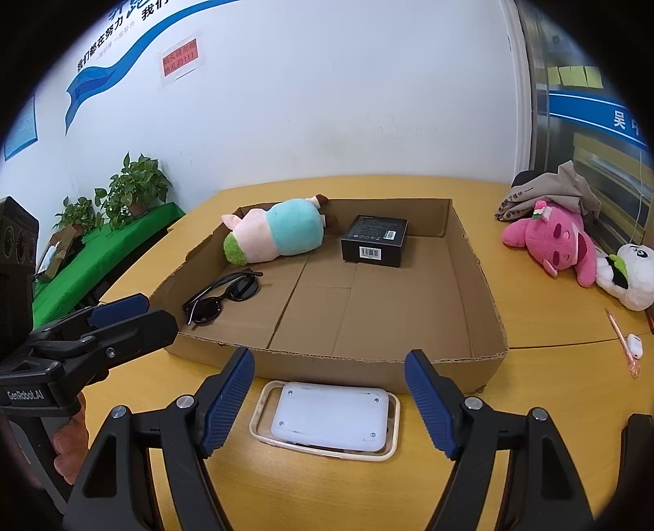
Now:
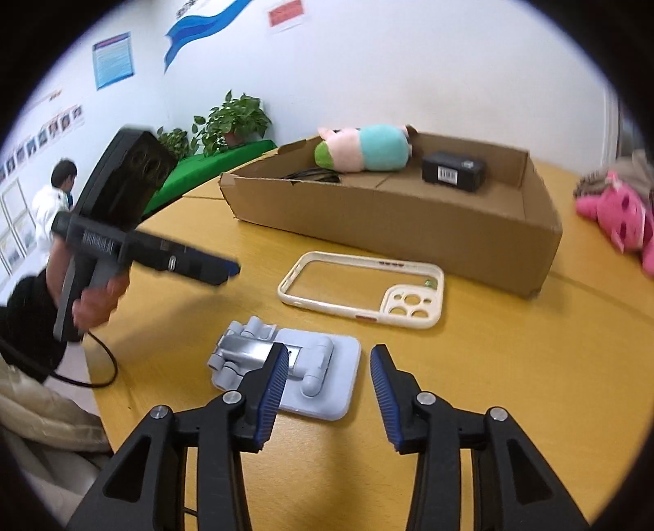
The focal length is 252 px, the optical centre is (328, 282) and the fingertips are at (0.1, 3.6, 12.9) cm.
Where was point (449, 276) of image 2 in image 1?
[402, 398]
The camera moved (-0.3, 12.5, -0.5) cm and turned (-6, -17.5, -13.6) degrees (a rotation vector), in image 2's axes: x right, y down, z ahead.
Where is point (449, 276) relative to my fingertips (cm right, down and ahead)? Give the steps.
In image 1: (402, 398)
Lens distortion: too large to triangulate
Depth by eye ≈ 22.9 cm
Right of the camera ≈ 11.9 cm
Down from the camera ≈ -0.6 cm
From the fingertips = (right, down, depth) − fingertips = (11.9, -0.6, 22.9) − (0.1, 3.6, 12.9) = (11.8, -4.2, 10.0) cm
Between the fingers? no
